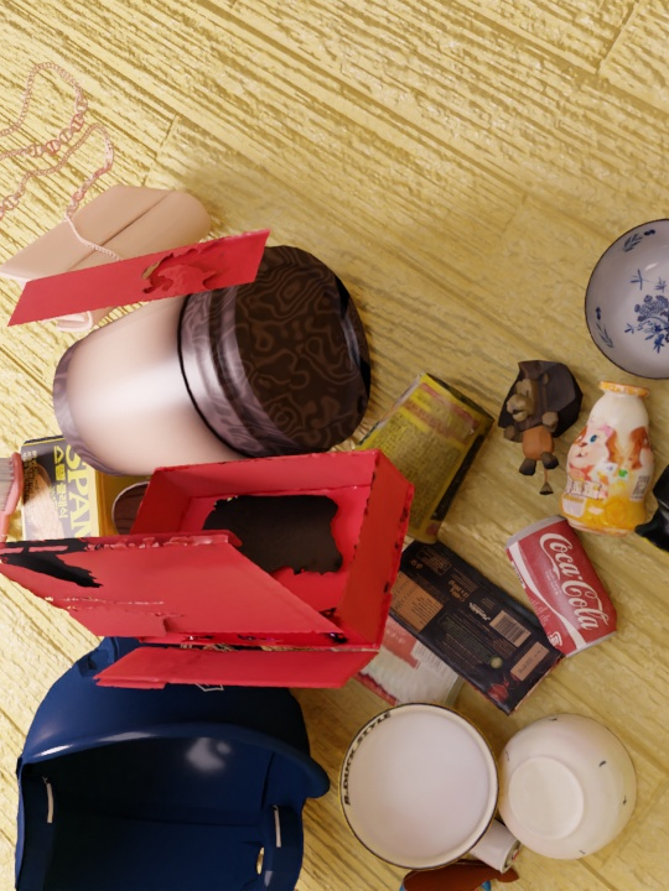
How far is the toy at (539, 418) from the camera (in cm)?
84.2
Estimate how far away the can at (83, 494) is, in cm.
104.7
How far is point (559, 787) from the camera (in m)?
0.812
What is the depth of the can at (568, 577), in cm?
83.9
